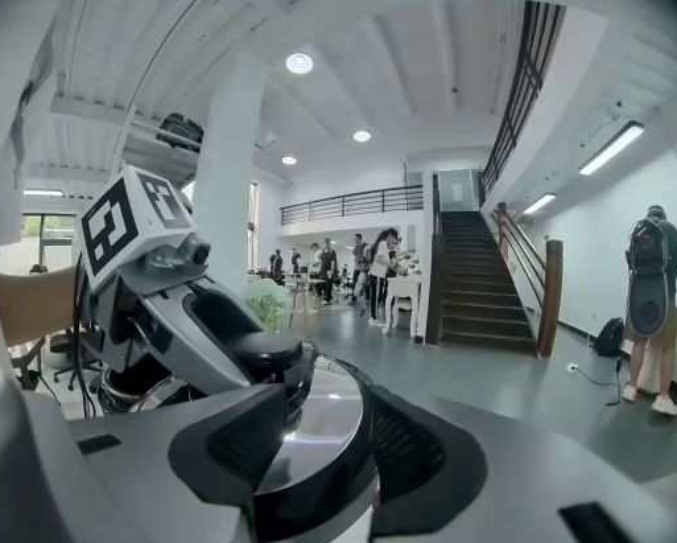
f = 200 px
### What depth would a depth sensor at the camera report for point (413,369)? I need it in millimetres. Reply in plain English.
The camera's distance to point (413,369) comes out to 1694 millimeters.

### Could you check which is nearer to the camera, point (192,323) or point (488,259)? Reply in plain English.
Between point (192,323) and point (488,259), the one more in the foreground is point (192,323).

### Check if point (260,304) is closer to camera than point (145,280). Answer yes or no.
No

